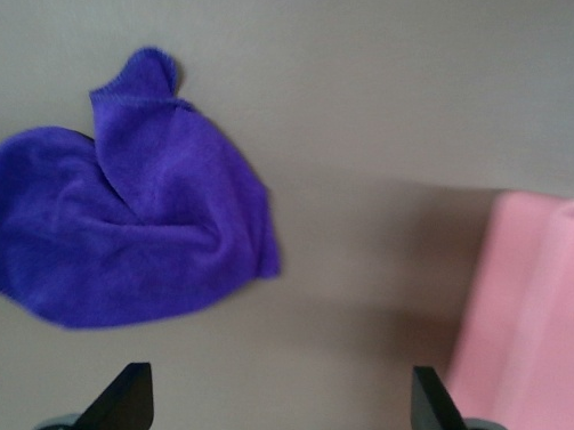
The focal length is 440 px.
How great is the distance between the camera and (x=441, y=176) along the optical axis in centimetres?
31.4

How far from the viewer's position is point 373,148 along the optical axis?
0.314 meters

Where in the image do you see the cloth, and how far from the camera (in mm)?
[120,225], 316 mm

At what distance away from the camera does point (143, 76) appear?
0.310m

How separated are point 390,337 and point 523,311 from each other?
124 millimetres

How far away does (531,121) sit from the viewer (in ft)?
0.988

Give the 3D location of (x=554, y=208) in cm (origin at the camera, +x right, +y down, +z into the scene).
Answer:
(14.3, -0.4, 22.6)

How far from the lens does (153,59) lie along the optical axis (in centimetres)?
30.9

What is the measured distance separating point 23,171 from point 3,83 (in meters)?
0.064

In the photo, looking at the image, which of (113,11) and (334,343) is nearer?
(113,11)

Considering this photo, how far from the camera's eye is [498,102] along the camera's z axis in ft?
0.986

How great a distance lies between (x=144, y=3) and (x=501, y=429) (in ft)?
1.081

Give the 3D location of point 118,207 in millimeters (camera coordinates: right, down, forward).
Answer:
(-118, -6, 318)

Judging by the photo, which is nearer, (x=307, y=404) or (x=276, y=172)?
(x=276, y=172)

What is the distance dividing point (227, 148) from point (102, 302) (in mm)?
153

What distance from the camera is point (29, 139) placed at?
32.2 centimetres

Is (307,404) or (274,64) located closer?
(274,64)

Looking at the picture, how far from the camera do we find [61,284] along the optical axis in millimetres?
343
